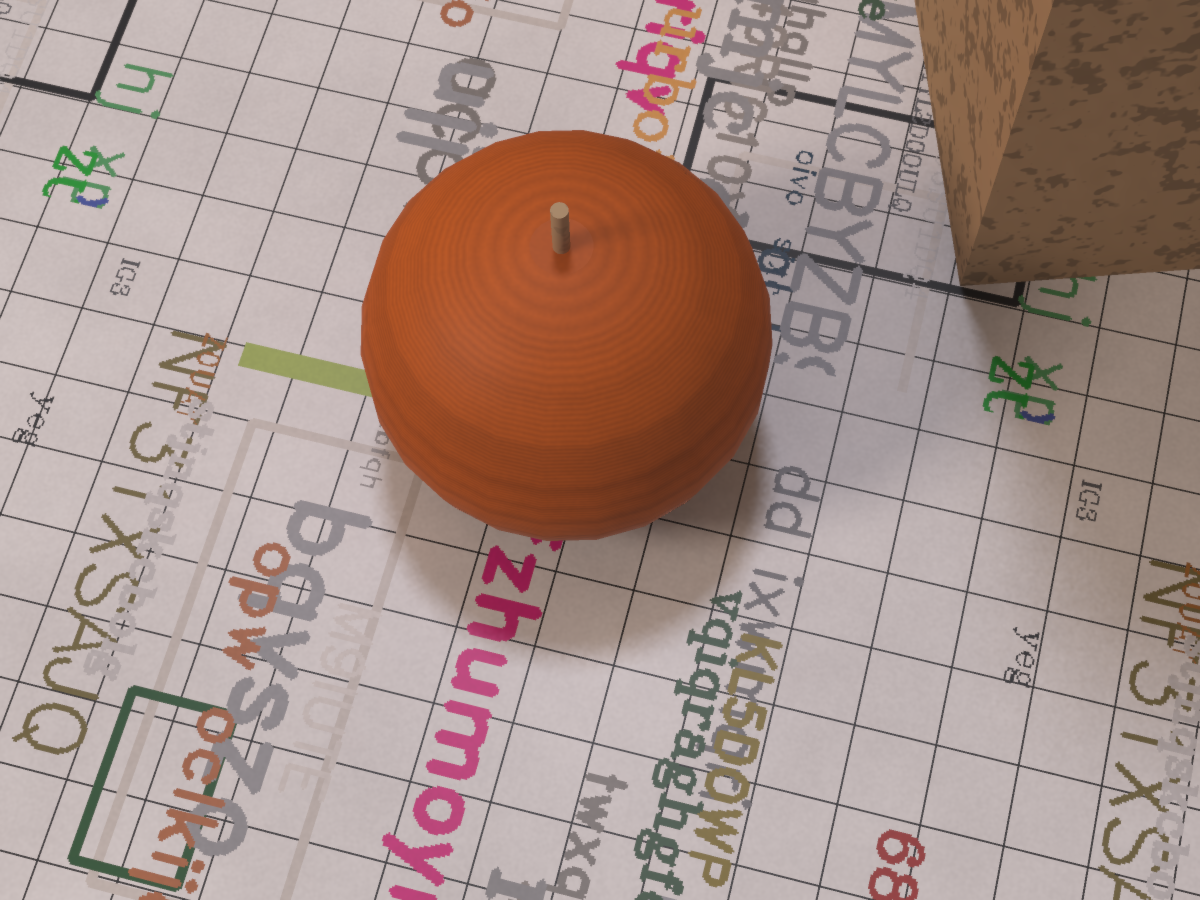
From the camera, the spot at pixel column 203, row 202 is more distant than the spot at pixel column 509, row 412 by 7.0cm.
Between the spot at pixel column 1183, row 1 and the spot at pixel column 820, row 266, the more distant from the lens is the spot at pixel column 820, row 266.
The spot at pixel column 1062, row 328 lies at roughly 34.5cm from the camera.
